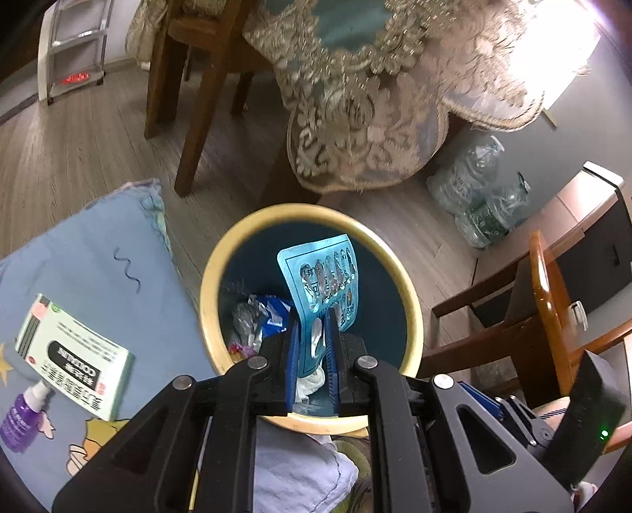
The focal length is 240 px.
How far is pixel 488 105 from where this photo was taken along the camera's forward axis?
0.148 meters

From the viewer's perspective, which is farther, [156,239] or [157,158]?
[157,158]

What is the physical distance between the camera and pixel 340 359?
0.081 metres

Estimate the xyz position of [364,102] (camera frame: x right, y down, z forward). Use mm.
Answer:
(50, -153, 200)

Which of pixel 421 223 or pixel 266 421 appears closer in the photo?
pixel 266 421

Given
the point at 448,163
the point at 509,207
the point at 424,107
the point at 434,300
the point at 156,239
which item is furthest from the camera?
the point at 448,163

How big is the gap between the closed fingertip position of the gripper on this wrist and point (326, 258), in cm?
3.6

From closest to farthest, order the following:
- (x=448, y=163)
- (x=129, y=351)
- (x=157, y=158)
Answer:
1. (x=129, y=351)
2. (x=157, y=158)
3. (x=448, y=163)

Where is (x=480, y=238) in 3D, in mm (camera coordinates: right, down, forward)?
(884, -107, 1063)

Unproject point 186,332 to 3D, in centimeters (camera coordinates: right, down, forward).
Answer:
(-11.6, 6.8, 19.4)

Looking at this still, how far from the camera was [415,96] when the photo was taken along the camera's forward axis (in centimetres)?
18.0

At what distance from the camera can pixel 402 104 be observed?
190 millimetres

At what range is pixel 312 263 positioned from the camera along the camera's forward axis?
11.8 cm

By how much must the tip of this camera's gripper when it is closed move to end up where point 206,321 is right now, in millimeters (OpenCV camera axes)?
(-88, 17, 51)

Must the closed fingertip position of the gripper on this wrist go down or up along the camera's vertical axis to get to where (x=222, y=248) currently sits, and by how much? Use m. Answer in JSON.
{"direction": "up", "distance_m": 0.045}

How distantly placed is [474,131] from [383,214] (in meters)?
0.806

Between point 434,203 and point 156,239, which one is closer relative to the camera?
point 156,239

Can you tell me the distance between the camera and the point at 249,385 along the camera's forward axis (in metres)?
0.065

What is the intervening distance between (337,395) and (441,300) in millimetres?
822

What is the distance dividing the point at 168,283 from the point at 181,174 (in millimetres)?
399

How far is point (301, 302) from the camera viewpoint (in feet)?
0.349

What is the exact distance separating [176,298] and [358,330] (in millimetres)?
276

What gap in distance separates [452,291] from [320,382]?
70.4cm

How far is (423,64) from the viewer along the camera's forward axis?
0.490 feet

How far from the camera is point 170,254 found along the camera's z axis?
23.8 centimetres

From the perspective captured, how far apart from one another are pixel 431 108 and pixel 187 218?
1.752 feet

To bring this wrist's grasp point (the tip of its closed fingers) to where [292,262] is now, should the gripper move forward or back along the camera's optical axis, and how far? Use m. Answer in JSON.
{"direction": "back", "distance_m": 0.023}
